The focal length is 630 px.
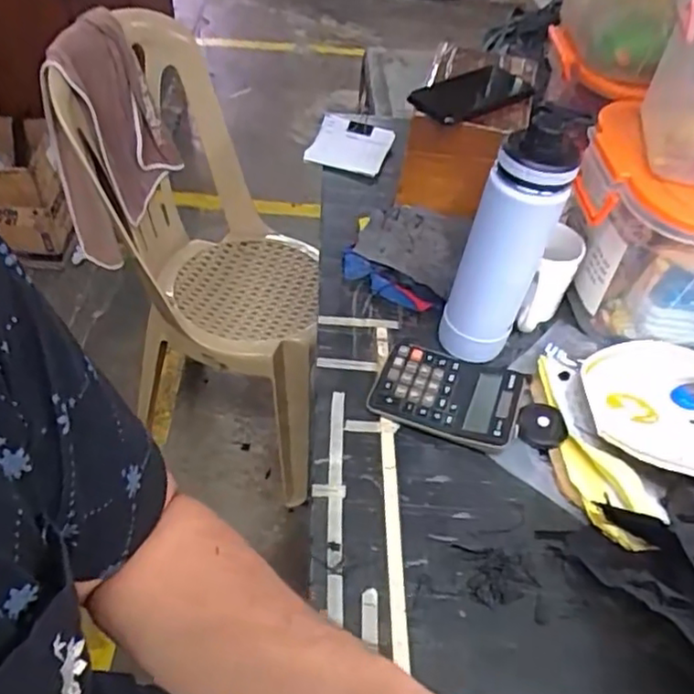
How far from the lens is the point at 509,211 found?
0.58 meters

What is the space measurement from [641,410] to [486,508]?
191 millimetres

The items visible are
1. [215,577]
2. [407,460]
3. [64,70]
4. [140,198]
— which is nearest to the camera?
[215,577]

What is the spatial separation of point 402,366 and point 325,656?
41.9 centimetres

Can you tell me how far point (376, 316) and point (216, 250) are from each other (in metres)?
0.71

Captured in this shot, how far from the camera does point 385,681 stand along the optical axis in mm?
266

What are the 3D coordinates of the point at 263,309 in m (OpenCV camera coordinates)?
(-0.167, -0.075, 1.263)

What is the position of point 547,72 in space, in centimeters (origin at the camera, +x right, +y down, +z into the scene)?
(30.6, -42.1, 99.9)

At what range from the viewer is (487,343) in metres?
0.69

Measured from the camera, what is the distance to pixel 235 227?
1.43 m

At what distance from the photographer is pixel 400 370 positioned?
2.220 feet

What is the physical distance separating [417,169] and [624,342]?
35.1 cm

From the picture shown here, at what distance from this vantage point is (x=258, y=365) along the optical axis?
3.780 feet

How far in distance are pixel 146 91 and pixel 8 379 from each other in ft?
3.48

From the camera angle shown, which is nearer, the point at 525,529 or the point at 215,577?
the point at 215,577

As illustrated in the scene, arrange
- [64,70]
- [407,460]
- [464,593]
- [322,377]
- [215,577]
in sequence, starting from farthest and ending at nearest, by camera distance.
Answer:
[64,70], [322,377], [407,460], [464,593], [215,577]

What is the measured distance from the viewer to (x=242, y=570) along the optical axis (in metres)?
0.35

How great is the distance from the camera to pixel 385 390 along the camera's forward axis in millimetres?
658

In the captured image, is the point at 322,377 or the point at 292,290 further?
the point at 292,290

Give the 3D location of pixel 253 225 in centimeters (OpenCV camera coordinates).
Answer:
(-21.2, -27.6, 143.4)

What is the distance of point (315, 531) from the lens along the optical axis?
56.6cm

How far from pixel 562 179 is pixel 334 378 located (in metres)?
0.29

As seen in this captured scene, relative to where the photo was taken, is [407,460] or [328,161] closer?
[407,460]
